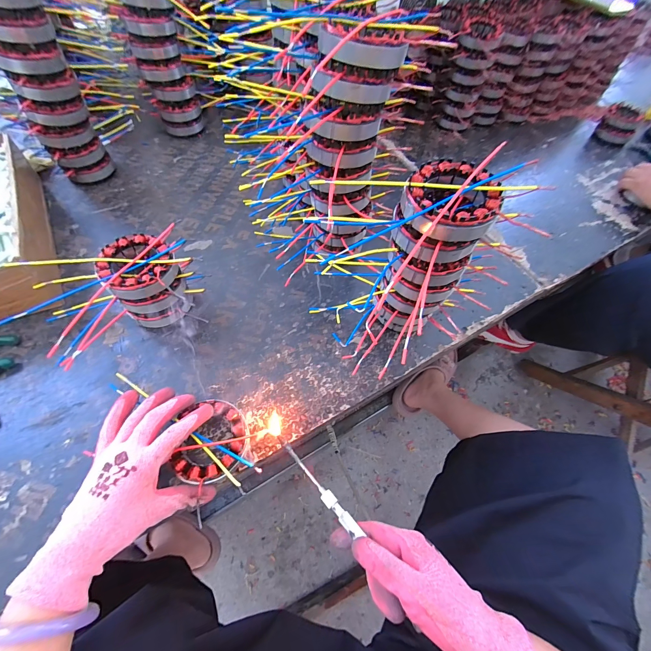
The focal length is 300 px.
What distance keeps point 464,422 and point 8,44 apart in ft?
3.044

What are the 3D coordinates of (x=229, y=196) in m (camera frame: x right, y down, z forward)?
(-0.185, -0.248, 0.583)

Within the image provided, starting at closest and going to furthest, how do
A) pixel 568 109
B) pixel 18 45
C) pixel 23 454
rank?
1. pixel 23 454
2. pixel 18 45
3. pixel 568 109

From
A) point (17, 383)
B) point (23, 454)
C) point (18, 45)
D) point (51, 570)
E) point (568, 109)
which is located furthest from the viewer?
point (568, 109)

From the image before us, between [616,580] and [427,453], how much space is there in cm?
56.6

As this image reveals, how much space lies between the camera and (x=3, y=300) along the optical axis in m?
0.384

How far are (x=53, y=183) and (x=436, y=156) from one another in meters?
0.786

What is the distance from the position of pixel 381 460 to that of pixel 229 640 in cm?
60.0

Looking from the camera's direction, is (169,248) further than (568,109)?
No

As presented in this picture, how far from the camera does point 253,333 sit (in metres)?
0.438

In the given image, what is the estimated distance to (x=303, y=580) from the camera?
0.734 m

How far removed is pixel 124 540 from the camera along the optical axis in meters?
0.258

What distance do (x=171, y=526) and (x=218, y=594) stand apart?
0.982 ft

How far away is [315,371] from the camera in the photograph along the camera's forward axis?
0.415 m

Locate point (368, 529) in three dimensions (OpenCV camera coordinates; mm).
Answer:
(42, 197, 293)

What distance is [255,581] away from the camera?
0.730 metres

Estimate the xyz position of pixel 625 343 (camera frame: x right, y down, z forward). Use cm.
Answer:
(55.6, 3.4, 56.1)

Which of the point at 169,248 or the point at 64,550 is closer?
the point at 64,550

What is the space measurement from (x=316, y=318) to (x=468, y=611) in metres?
0.345

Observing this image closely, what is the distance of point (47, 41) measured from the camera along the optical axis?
42.4 centimetres

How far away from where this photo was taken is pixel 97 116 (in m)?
0.602

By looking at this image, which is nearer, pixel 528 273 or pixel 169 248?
pixel 169 248

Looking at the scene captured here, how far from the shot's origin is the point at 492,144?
731 millimetres
